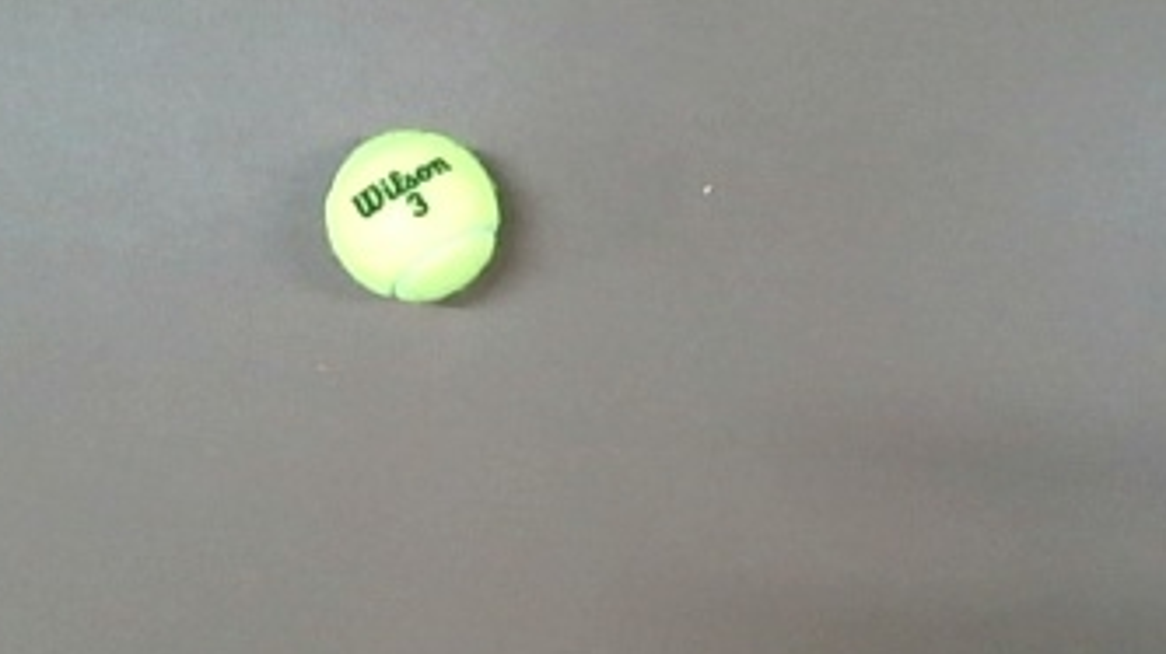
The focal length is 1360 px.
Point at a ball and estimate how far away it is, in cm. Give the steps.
Position in the image: (418, 222)
Opposite edges: (323, 216), (502, 216)
Size in the image = 502 − 323 = 179 px
Real size ≈ 7.0 cm
Distance = focal length × real size ÷ size in the image = 1360 × 7.0 ÷ 179 = 53.2 cm
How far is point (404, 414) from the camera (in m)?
0.596
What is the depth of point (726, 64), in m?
0.578
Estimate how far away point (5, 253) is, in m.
0.586
